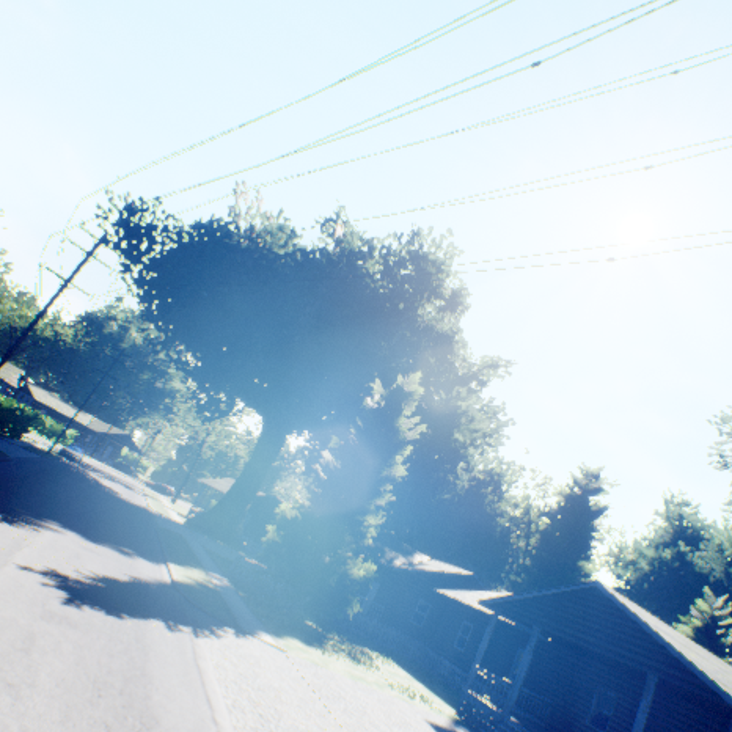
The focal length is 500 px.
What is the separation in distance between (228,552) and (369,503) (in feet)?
72.3

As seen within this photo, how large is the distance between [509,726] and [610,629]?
523cm

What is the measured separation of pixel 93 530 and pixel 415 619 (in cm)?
3100

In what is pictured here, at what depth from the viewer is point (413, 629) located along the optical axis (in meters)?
31.6

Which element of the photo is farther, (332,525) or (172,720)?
(332,525)

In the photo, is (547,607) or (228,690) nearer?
(228,690)

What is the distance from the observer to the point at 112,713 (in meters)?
6.84

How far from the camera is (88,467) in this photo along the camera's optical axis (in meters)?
59.5

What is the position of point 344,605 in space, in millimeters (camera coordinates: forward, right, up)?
(23494, -995, -11691)

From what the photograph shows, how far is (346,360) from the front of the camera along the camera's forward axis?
45.1 meters

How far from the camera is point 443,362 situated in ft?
187

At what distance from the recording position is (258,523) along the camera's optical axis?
58.3 m

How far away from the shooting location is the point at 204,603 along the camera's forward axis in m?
16.4

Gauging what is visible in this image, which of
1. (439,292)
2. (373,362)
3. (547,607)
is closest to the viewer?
(547,607)

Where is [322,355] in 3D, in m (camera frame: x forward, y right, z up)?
(45.99, -3.74, 0.75)

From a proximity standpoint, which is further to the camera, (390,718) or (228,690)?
(390,718)

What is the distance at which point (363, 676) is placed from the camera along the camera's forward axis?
58.6ft

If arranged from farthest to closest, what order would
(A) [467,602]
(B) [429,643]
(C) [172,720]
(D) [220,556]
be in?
(D) [220,556] > (B) [429,643] > (A) [467,602] > (C) [172,720]

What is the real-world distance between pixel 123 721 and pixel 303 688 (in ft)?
22.6

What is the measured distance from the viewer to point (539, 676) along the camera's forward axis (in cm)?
2240

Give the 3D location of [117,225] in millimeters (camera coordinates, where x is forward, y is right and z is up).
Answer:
(45502, -20864, 11617)

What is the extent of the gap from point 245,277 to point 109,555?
111ft

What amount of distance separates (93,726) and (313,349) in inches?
1526
